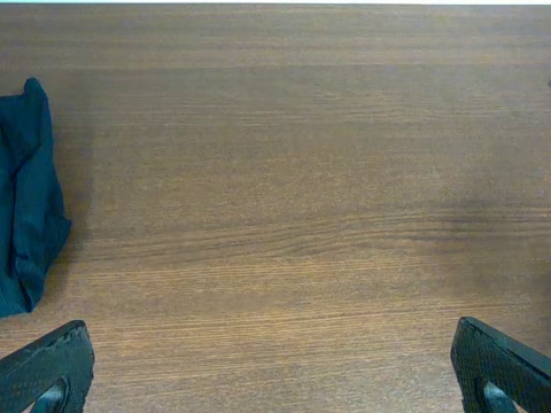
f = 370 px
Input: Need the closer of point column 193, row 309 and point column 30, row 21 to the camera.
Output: point column 193, row 309
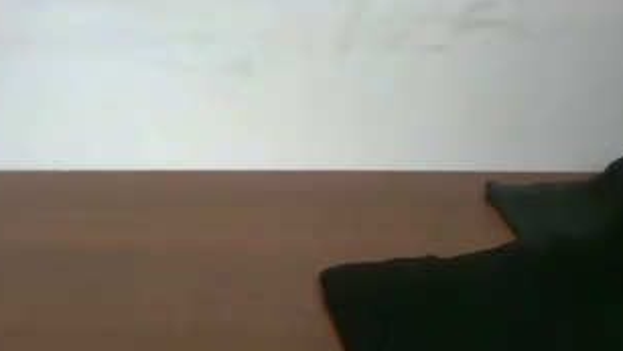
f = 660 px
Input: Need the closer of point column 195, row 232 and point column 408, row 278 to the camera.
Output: point column 408, row 278
